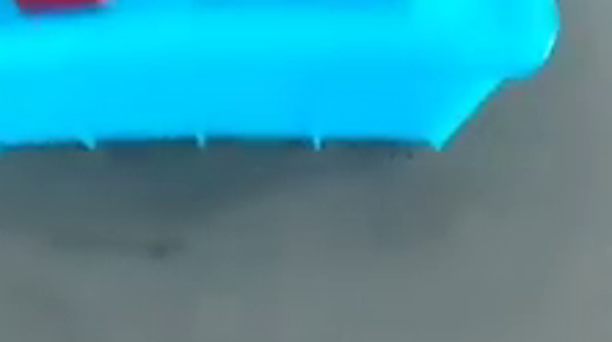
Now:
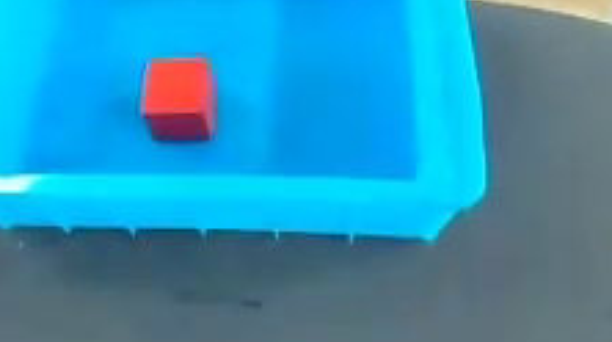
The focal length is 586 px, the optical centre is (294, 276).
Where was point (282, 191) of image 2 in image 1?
[185, 40]
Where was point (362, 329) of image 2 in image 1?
[334, 281]
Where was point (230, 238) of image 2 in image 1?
[126, 147]
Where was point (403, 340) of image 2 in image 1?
[399, 296]
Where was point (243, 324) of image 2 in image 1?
[148, 278]
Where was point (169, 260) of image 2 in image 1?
[37, 186]
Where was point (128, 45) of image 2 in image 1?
out of view
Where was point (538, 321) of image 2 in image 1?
[592, 263]
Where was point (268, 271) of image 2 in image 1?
[185, 194]
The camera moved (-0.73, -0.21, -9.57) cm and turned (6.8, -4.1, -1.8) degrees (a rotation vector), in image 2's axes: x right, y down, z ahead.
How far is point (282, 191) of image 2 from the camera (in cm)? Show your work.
Match in image 1: (185, 40)
Lens distortion: too large to triangulate
Estimated depth ≈ 20.2 cm
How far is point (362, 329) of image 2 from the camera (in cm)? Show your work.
Match in image 1: (334, 281)
Lens distortion: small
Without the rotation = (334, 281) rotated by (-6.8, 4.1, 1.8) degrees = (376, 353)
Shift in y = 353 - 329 = 24 px
Pixels from centre = 353 - 276 = 77 px
Depth = (focal length * move down - pixels from centre * move ahead) / shift = (586 * (-0.21) - 77 * (-9.57)) / 24 = (-123.06 - (-736.89)) / 24 = 613.83 / 24 = 25.6 cm
